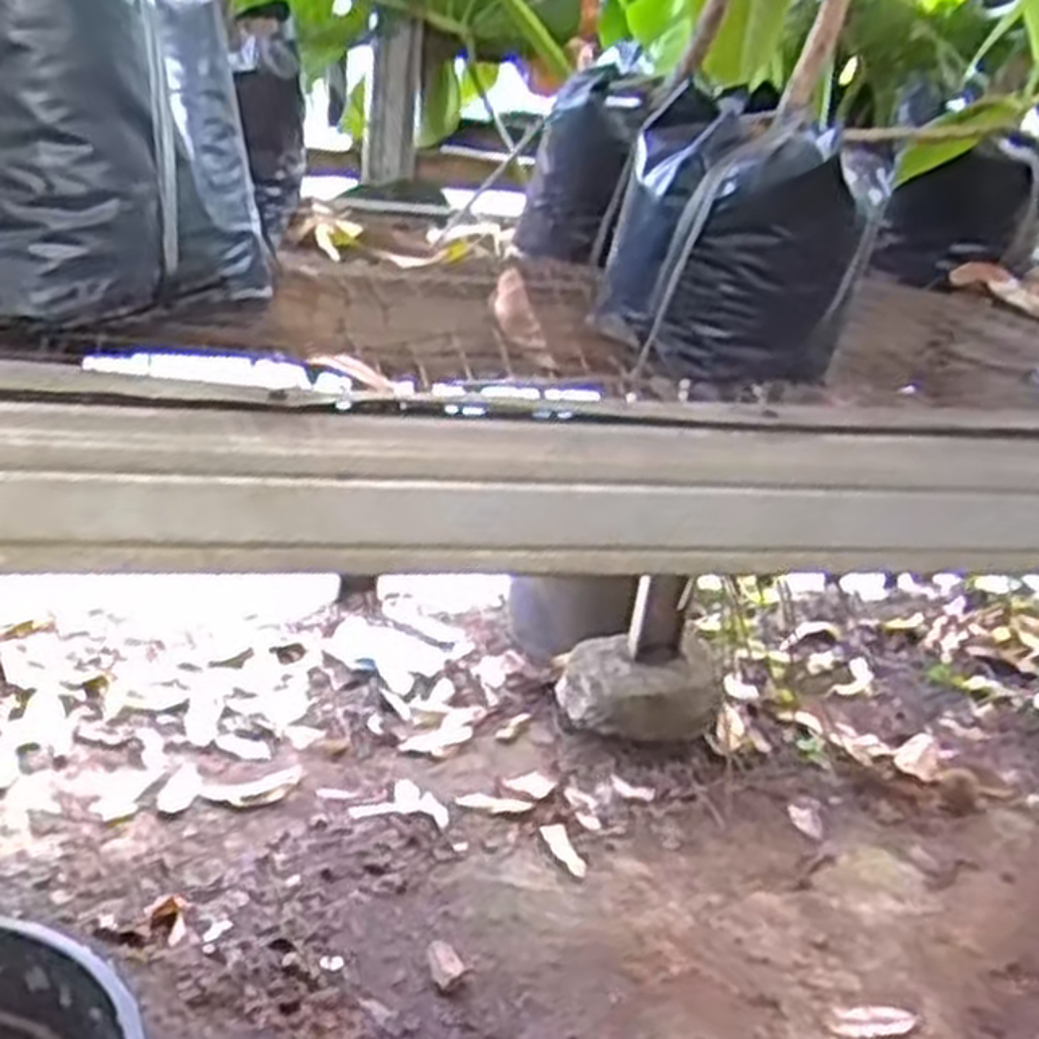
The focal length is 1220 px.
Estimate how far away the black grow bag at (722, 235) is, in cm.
74.7
